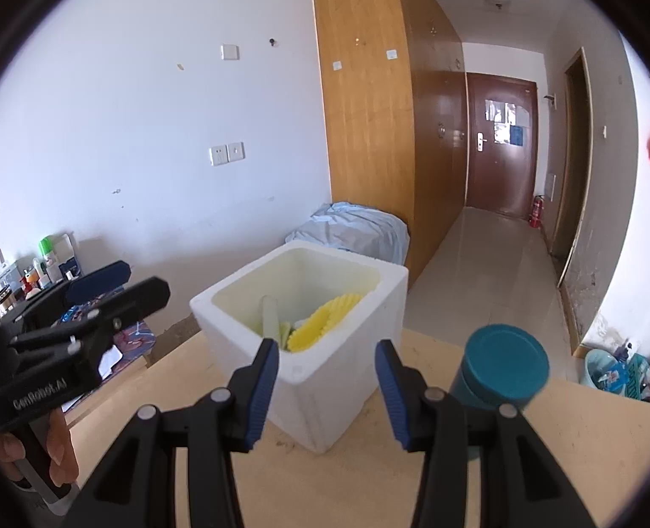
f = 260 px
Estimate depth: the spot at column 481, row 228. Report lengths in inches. I'd estimate 102.2 in.
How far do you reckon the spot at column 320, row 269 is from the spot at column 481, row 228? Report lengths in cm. Approximately 293.3 cm.
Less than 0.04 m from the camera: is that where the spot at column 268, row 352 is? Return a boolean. False
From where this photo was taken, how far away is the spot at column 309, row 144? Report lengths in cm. Around 142.1 cm.
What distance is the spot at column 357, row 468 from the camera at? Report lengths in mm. About 215 mm.
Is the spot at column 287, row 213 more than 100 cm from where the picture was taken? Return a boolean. True
